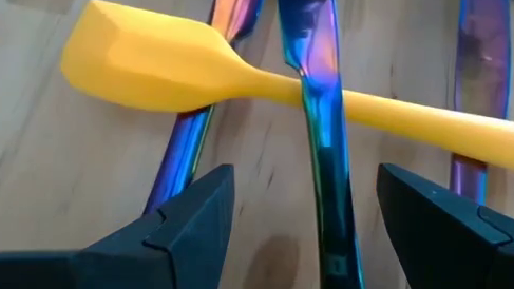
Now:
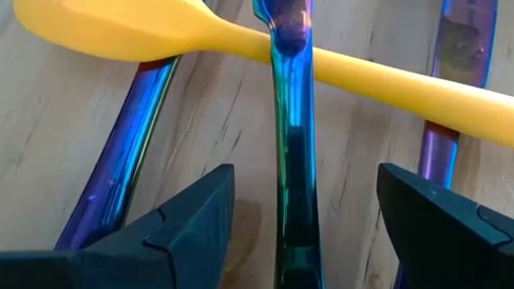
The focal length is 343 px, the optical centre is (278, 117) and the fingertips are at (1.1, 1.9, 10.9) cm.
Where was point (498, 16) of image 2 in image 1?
[511, 45]
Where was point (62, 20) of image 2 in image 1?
[105, 76]
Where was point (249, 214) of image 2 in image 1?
[288, 248]
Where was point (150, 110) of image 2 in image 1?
[190, 155]
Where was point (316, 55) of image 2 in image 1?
[345, 96]
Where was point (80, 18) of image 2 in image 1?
[120, 72]
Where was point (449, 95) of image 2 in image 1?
[469, 126]
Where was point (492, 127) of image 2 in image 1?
[512, 154]
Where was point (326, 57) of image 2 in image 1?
[354, 97]
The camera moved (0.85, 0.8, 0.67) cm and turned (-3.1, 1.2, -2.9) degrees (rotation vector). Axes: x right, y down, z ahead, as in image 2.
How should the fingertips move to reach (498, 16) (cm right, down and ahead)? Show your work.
In image 1: (511, 45)
Lens distortion: small
Corrected for the turn = (511, 45) rotated by (3.1, -1.2, 2.9) degrees = (507, 38)
Shift in y = 38 - 16 = 22 px
Pixels from centre = 38 - 117 = -79 px
Depth = (focal length · move down - pixels from centre · move ahead) / shift = (343 · 0.8 - (-79) · 0.67) / 22 = (274.4 - (-52.93)) / 22 = 327.33 / 22 = 14.9 cm
Right of the camera = (x - centre x) · depth / focal length = (498 - 278) · 14.9 / 343 = 9.6 cm
Down from the camera = (y - centre y) · depth / focal length = (16 - 117) · 14.9 / 343 = -4.4 cm
Offset = (right, down, depth) - fingertips = (9.6, -4.4, 14.9) - (1.1, 1.9, 10.9) = (8.5, -6.3, 4.0) cm
If I closed now, would that point be between the fingertips? no
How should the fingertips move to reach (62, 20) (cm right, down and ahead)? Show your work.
In image 1: (105, 76)
Lens distortion: small
Corrected for the turn = (105, 76) rotated by (3.1, -1.2, 2.9) degrees = (97, 47)
Shift in x = 97 - 62 = 35 px
Pixels from centre = 97 - 278 = -181 px
Depth = (focal length · move right - pixels from centre · move ahead) / shift = (343 · 0.85 - (-181) · 0.67) / 35 = (291.55 - (-121.27)) / 35 = 412.82 / 35 = 11.8 cm
Right of the camera = (x - centre x) · depth / focal length = (62 - 278) · 11.8 / 343 = -7.4 cm
Down from the camera = (y - centre y) · depth / focal length = (20 - 117) · 11.8 / 343 = -3.3 cm
Offset = (right, down, depth) - fingertips = (-7.4, -3.3, 11.8) - (1.1, 1.9, 10.9) = (-8.5, -5.2, 0.9) cm
If I closed now, would that point be between the fingertips? no
